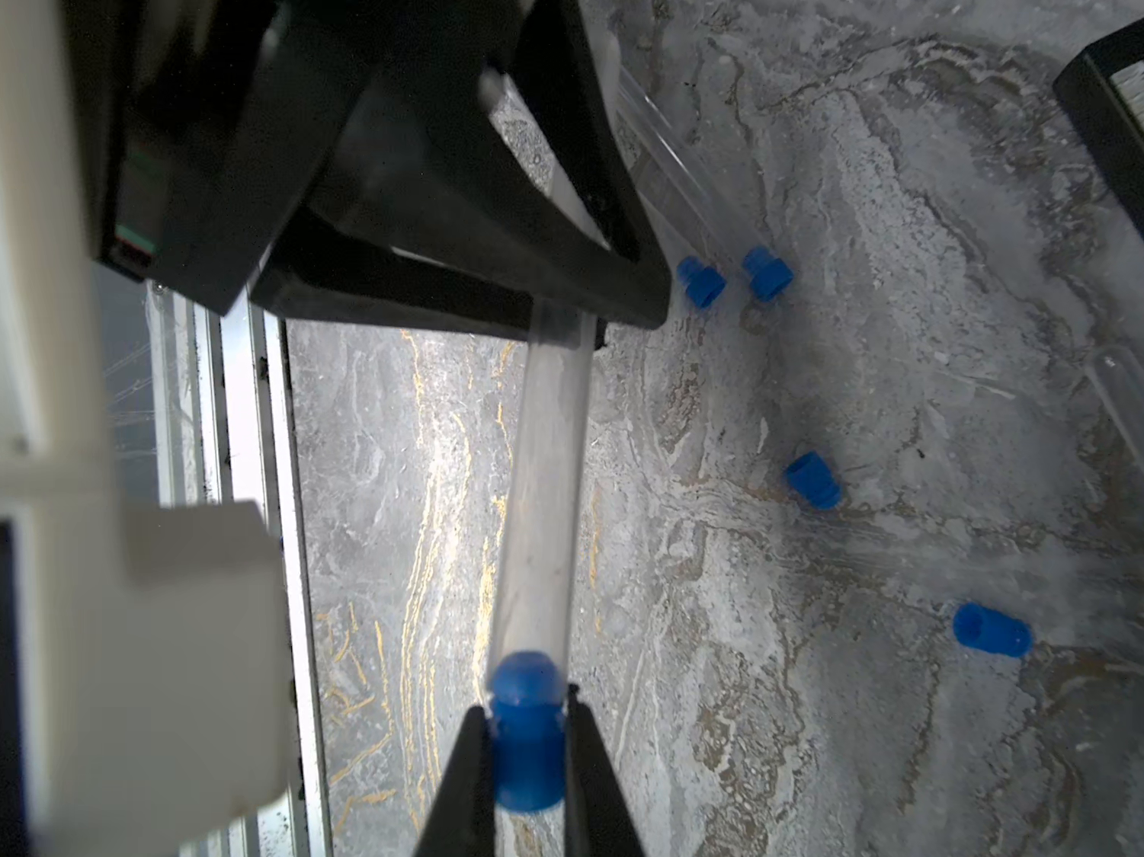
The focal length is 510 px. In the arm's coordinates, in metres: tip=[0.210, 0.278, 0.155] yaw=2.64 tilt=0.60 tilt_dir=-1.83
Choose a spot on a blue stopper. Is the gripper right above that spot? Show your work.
Blue stopper: pixel (529, 751)
Where the gripper would land: (546, 740)
Offset right in the image ≈ -0.001 m
Offset up in the image ≈ 0.003 m
Image right, in the arm's axes = (cos(yaw), sin(yaw)) = (cos(2.64), sin(2.64)) = (-0.877, 0.481)
Image up, in the arm's axes = (-sin(yaw), cos(yaw)) = (-0.481, -0.877)
Move = offset right × image right + offset up × image up = -0.001 × (-0.877, 0.481) + 0.003 × (-0.481, -0.877) = (-0.001, -0.003) m
New position = tip + move = (0.210, 0.278) + (-0.001, -0.003) = (0.209, 0.275) m
Distance to move = √((-0.001)² + (-0.003)²) = 0.003 m
Lined up (within 0.02 m)? 0.003 < 0.02, so yes
